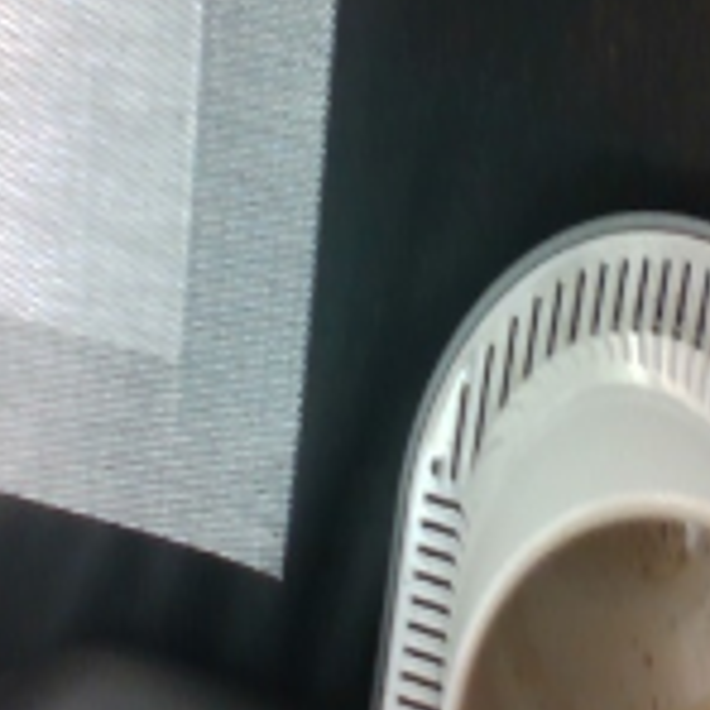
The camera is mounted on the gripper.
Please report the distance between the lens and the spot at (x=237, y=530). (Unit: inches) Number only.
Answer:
15.4
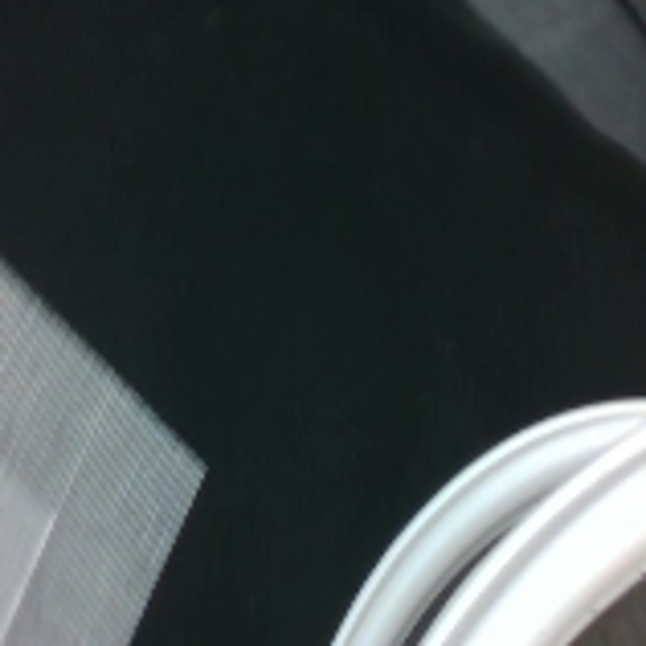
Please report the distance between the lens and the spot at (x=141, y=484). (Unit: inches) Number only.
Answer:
15.6
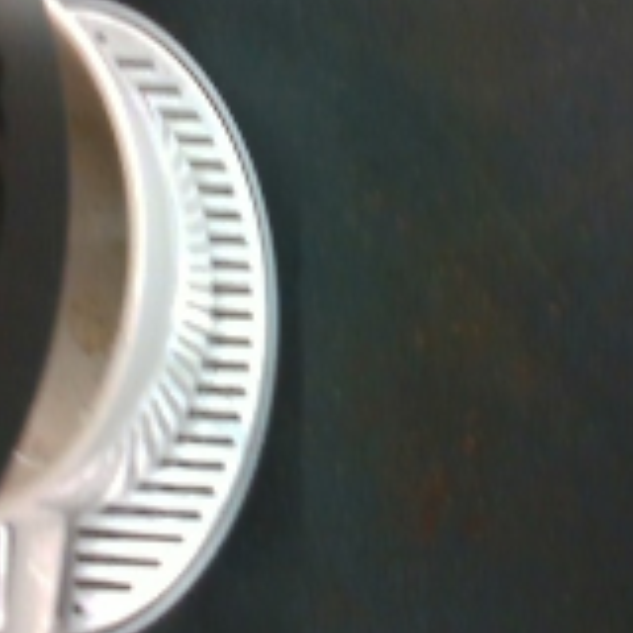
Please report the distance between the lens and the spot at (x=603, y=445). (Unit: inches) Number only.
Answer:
13.7
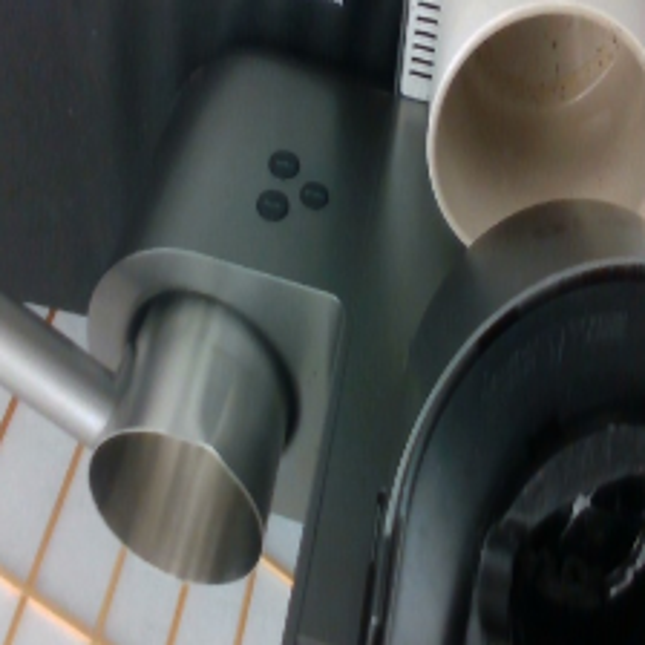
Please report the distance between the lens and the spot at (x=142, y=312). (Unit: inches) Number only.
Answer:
14.4
